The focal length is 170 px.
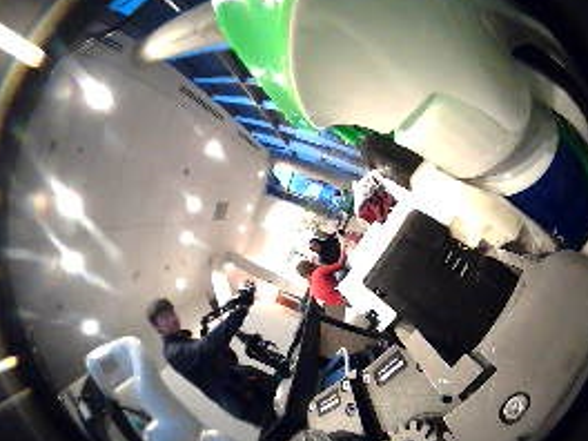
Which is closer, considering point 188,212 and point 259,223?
point 188,212

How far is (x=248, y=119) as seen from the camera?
4272 mm

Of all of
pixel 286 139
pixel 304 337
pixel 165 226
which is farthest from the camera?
pixel 286 139

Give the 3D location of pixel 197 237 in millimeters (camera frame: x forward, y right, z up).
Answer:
(4354, -2659, -425)

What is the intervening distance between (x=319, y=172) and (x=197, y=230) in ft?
13.66

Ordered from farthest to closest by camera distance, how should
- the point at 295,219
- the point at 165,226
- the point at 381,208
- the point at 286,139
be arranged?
the point at 295,219 → the point at 286,139 → the point at 165,226 → the point at 381,208

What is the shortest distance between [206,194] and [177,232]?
3.927ft

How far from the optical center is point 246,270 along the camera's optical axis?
19.709 feet

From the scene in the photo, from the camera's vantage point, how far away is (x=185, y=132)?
3025 millimetres

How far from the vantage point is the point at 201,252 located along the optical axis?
4680 mm

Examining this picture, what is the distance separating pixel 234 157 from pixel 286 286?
4.47 meters

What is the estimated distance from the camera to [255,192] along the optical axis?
6.29m

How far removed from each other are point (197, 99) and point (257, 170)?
3.29 m

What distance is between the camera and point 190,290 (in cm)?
445.0

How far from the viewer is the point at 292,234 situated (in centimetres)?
610.2

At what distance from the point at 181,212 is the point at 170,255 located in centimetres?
106.2

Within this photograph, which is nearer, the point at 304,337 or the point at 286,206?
the point at 304,337

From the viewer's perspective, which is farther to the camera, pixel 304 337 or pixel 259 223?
pixel 259 223

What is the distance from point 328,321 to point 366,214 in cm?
80.9

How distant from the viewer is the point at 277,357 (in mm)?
935

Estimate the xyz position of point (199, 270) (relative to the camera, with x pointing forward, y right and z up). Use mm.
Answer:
(4718, -2897, -1465)

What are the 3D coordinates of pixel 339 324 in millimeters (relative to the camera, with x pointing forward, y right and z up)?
(1005, 295, -706)

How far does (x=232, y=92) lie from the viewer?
3.20 metres
